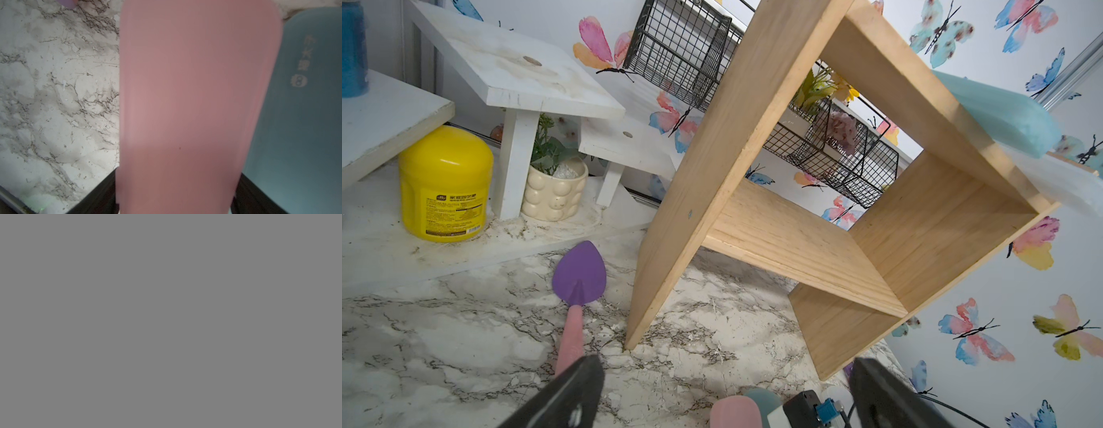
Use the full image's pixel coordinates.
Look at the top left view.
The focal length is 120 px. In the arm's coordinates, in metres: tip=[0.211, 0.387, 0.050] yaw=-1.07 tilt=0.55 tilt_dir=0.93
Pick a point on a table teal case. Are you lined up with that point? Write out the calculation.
Table teal case: pixel (305, 129)
Going straight down, the gripper lands at: (185, 156)
Gap right in the image ~ 0.107 m
Gap up in the image ~ 0.033 m
Image right, in the arm's axes = (cos(yaw), sin(yaw)) = (cos(-1.07), sin(-1.07)) = (0.480, -0.877)
Image up, in the arm's axes = (-sin(yaw), cos(yaw)) = (0.877, 0.480)
Move = gap right * image right + gap up * image up = 0.107 * (0.480, -0.877) + 0.033 * (0.877, 0.480) = (0.080, -0.078) m
Target = tip + move = (0.211, 0.387) + (0.080, -0.078) = (0.291, 0.309) m
Distance to move = sqrt(0.080**2 + (-0.078)**2) = 0.112 m
Lined up (within 0.02 m)? 0.112 >= 0.02, so no
